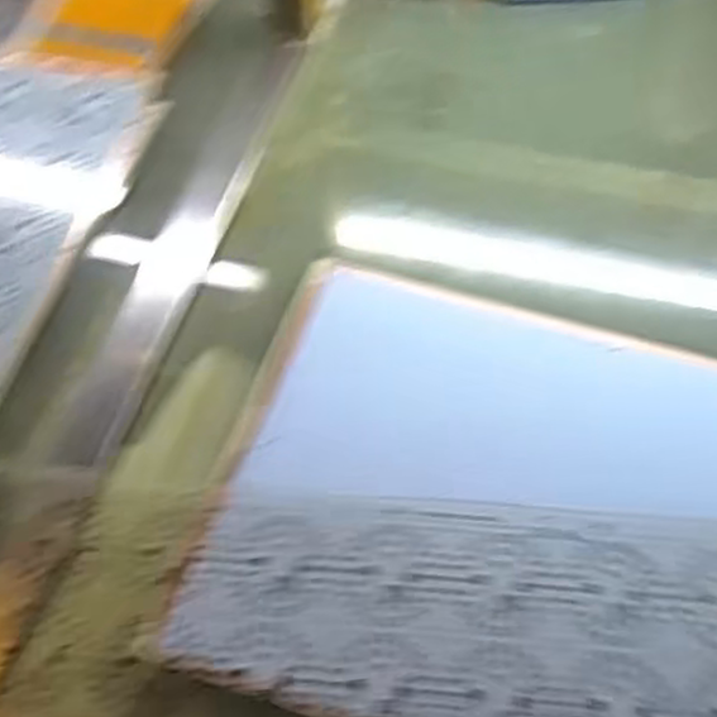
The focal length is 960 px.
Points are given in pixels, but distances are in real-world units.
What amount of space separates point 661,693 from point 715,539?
83 mm

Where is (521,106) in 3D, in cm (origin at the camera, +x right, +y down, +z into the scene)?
(12.9, -19.7, 77.1)

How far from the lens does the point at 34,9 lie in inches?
26.94

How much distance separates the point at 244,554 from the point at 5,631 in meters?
0.114

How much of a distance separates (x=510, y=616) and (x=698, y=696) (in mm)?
87

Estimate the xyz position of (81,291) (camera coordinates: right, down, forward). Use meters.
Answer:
(-0.158, -0.037, 0.551)

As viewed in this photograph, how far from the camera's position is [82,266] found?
1.846 ft

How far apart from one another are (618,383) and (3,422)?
12.74 inches

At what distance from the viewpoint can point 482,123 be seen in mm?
762

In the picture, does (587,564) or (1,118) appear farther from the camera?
(1,118)

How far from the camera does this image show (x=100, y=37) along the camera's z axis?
2.193 ft

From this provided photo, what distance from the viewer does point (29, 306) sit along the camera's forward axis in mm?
543

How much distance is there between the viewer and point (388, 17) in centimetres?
69.0

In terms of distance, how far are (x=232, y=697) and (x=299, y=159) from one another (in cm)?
33.3

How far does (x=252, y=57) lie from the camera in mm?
674

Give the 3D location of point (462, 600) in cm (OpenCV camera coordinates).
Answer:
(4.8, 11.3, 44.0)

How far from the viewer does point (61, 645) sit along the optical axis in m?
0.434

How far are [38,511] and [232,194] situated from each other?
231mm

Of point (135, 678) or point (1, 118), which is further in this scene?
point (1, 118)

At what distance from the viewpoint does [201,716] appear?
0.413m
